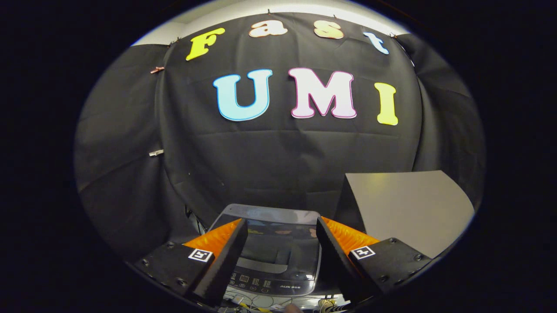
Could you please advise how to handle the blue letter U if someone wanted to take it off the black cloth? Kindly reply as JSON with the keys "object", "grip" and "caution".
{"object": "blue letter U", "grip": "pinch one upright stroke lightly by its edges", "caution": "peel it away slowly so that neither the letter nor the cloth tears"}

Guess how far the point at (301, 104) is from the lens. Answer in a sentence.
The camera sees the point at (301, 104) at a depth of 64.0 cm.

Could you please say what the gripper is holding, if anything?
Nothing; its jaws are open.

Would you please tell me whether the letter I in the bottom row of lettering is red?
No, it's yellow.

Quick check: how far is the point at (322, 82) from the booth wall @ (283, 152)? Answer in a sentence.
The direct distance between the point at (322, 82) and the booth wall @ (283, 152) works out to 47.1 cm.

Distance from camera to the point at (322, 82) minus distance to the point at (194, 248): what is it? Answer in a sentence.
Compared with the point at (194, 248), the point at (322, 82) is farther from the lens by 51.8 cm.

